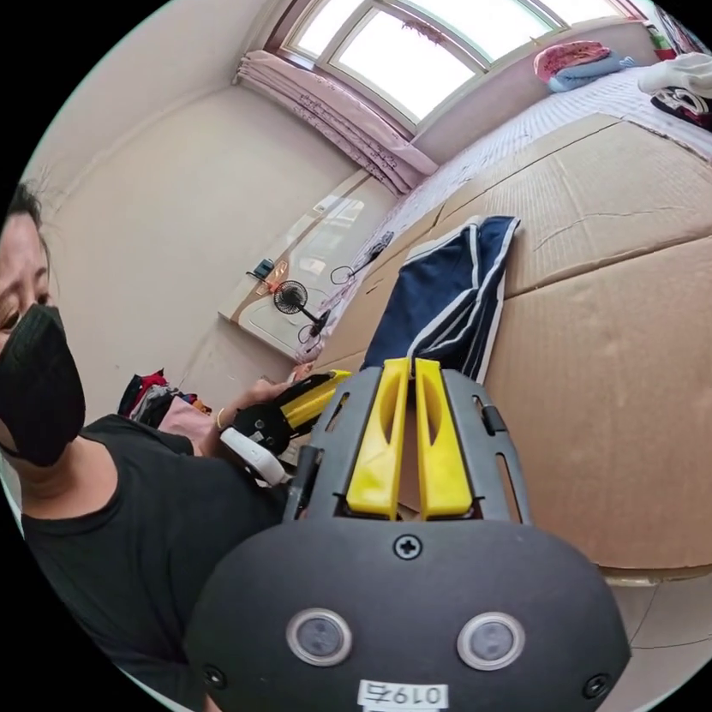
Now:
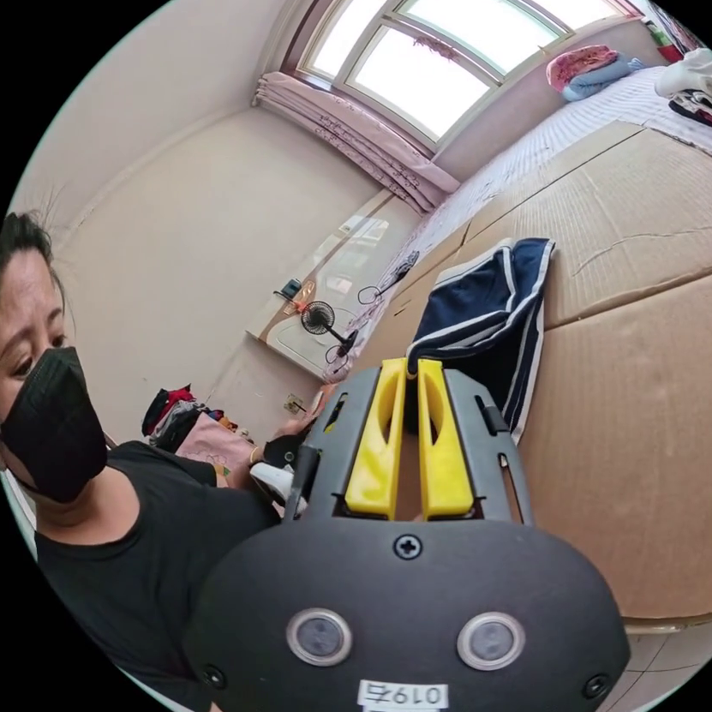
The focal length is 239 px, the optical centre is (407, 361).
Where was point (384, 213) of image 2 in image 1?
[359, 194]
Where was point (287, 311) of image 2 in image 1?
[259, 291]
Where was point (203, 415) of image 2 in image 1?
[177, 399]
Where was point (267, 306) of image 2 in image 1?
[240, 287]
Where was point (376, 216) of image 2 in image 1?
[351, 196]
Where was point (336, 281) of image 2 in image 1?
[309, 262]
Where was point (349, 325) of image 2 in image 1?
[321, 305]
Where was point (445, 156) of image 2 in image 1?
[425, 139]
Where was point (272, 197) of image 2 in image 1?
[246, 176]
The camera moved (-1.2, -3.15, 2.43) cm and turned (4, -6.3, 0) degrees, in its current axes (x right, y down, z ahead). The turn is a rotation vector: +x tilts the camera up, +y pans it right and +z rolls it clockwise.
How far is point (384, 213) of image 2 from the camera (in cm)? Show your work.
Match in image 1: (359, 194)
Lens distortion: too large to triangulate
Estimated depth ≈ 291.6 cm
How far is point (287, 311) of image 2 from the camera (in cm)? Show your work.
Match in image 1: (259, 291)
Lens distortion: too large to triangulate
Estimated depth ≈ 202.2 cm
